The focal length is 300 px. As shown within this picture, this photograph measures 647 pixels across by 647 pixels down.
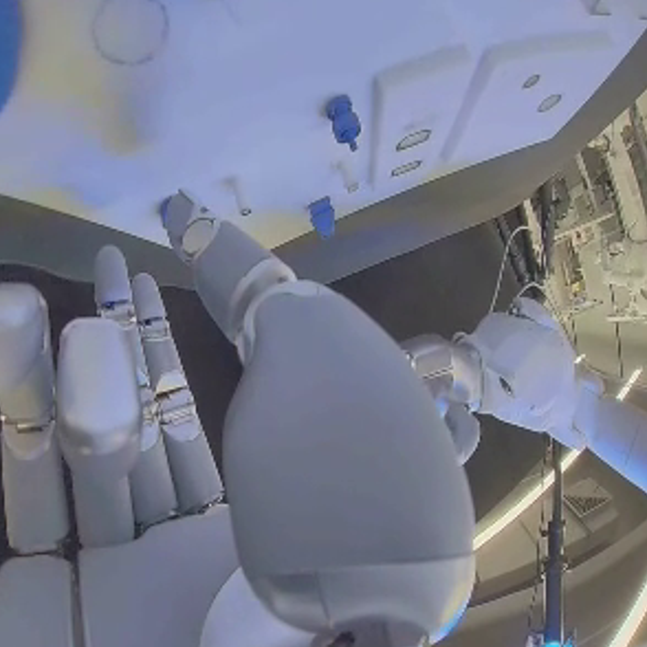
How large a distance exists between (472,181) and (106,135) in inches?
14.32

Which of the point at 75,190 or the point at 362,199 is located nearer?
the point at 75,190

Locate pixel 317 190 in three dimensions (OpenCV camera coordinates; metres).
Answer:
(-0.002, -0.083, 0.226)

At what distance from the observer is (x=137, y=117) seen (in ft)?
0.289

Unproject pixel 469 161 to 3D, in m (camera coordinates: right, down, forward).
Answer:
(0.145, -0.120, 0.261)

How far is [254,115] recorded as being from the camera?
0.396 feet

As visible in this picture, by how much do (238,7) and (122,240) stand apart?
0.508ft

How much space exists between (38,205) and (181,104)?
0.086m

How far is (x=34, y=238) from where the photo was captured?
111 mm

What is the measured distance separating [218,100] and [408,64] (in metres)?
0.090

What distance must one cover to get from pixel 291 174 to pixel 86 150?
0.126 metres

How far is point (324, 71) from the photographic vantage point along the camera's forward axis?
4.43 inches

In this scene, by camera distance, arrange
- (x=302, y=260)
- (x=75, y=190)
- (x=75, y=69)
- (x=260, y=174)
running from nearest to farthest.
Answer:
1. (x=75, y=69)
2. (x=75, y=190)
3. (x=260, y=174)
4. (x=302, y=260)

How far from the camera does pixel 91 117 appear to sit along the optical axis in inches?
2.95

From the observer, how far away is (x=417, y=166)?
0.744ft

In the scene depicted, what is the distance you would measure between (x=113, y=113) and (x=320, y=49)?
82mm

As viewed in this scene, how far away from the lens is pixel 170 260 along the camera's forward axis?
235 mm

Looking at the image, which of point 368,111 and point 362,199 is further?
point 362,199

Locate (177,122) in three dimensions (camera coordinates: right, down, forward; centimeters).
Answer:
(-5.6, -6.9, 10.2)

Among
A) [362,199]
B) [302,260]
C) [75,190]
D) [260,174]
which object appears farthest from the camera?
[302,260]

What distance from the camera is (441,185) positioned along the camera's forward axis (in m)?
0.313

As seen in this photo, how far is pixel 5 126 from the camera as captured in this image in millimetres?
51

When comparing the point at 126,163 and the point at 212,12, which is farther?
the point at 126,163
